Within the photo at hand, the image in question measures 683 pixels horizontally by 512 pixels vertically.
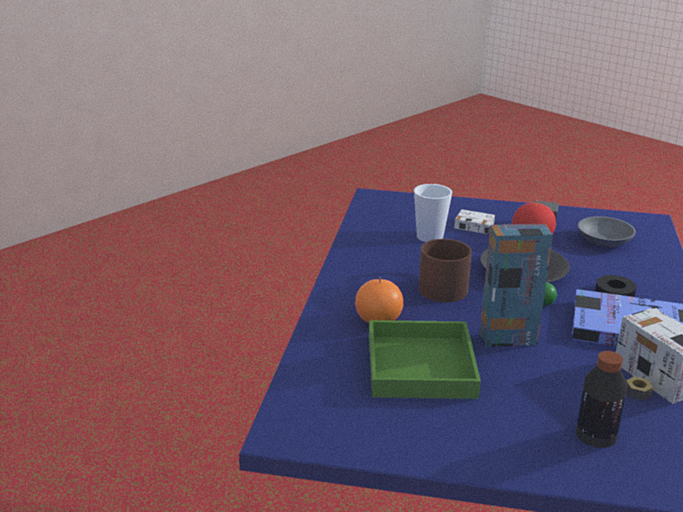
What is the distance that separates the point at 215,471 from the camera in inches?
89.78

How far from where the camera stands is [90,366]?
8.855 feet

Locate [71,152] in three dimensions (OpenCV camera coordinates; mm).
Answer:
(-1074, -412, 3481)

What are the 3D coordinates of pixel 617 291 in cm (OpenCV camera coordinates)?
(46.7, 6.1, 148.2)

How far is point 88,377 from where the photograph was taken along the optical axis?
264.5cm

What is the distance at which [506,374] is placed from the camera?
1.292 meters

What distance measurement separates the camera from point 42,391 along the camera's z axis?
8.466 feet

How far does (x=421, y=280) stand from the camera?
4.894 ft

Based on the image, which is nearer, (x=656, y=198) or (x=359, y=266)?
(x=359, y=266)

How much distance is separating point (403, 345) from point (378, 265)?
27.4 centimetres

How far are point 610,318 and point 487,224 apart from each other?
0.382 meters

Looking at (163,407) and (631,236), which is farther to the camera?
(163,407)

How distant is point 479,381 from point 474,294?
0.994 feet

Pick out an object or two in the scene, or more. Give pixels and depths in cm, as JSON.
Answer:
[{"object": "nut", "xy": [639, 388], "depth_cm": 123.7}, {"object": "cup", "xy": [431, 210], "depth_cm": 164.5}]

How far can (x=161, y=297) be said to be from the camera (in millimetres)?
3085

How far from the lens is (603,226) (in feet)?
5.677

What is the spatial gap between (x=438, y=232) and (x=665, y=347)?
0.552m
